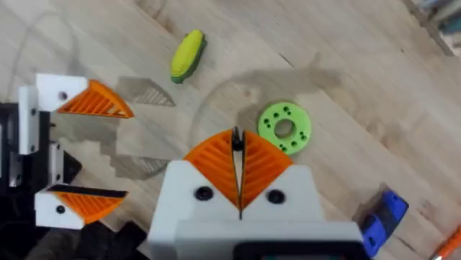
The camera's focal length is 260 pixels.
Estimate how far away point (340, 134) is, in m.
0.464
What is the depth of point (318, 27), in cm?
43.8
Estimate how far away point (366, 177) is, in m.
0.476
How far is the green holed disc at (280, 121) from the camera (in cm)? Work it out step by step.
Real size: about 9.0 cm
Endpoints: (264, 110), (308, 141)
Apparent size = sqrt((308 - 264)^2 + (141 - 110)^2) = 54 px
Distance from the camera = focal length * real size / apparent size = 260 * 9.0 / 54 = 43.3 cm
